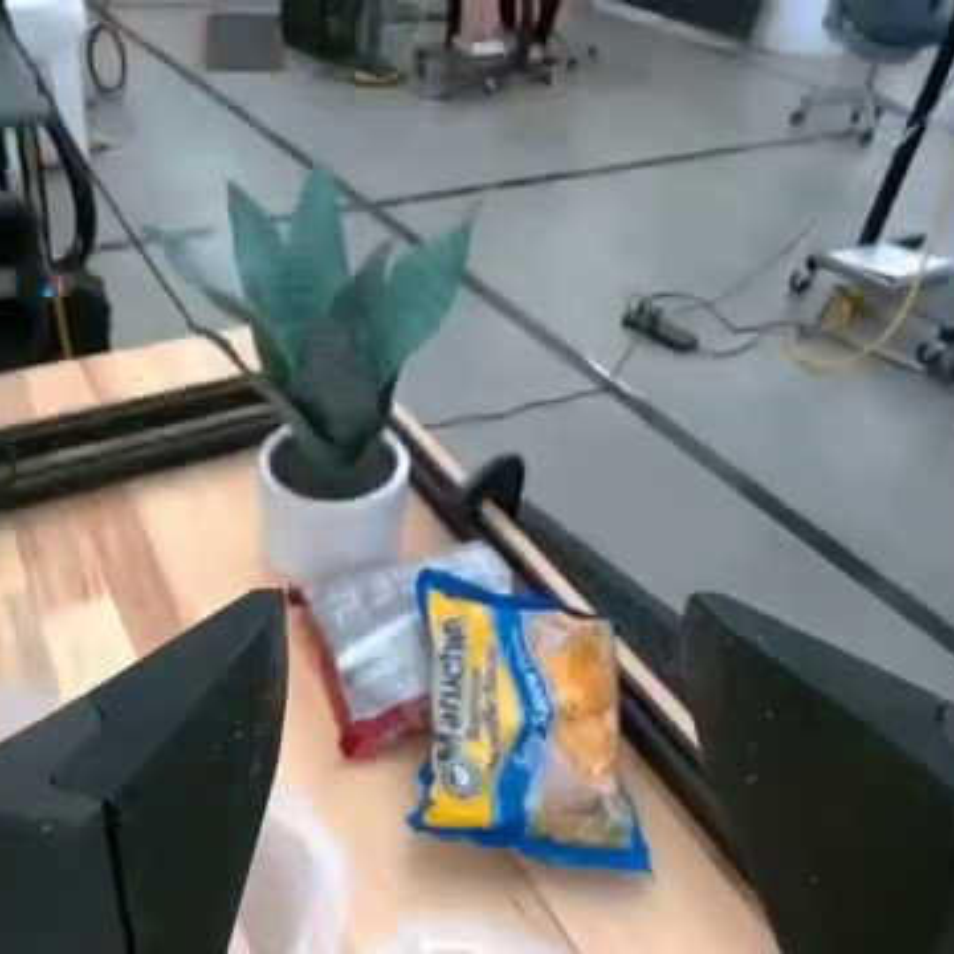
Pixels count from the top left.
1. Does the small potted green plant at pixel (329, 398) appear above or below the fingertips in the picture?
above
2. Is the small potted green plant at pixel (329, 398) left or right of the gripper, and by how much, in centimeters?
5.4 centimeters left
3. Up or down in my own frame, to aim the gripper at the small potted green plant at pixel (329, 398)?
down
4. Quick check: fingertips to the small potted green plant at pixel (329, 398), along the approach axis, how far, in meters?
0.362 meters
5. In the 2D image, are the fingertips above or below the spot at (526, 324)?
below
